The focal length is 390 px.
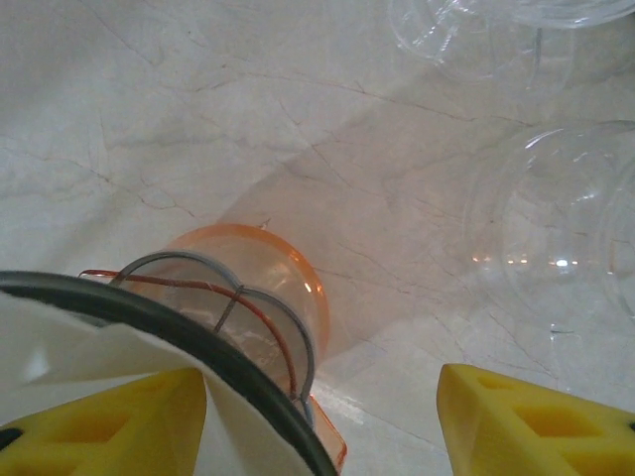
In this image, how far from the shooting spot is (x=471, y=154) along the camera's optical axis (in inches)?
8.33

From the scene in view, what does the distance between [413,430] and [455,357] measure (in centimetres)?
5.0

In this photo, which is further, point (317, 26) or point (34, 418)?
point (317, 26)

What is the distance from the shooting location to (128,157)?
0.21 meters

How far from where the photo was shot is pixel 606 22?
20.5cm

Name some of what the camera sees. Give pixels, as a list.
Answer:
- filter (61, 346)
- dripper (213, 351)

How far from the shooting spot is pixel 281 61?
20.7 centimetres

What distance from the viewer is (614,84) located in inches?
8.18

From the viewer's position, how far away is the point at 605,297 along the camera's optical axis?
219mm

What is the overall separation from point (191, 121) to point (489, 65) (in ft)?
0.53

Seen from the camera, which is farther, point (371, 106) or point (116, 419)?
point (371, 106)

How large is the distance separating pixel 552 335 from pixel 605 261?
0.05 m

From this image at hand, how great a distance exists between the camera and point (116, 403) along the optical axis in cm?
7.3

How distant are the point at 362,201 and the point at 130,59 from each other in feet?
0.48

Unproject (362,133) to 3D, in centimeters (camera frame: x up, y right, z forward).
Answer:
(5.7, 2.7, 21.1)

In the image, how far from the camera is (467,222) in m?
0.21

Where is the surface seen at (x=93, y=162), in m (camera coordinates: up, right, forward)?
(0.042, -0.120, 0.212)
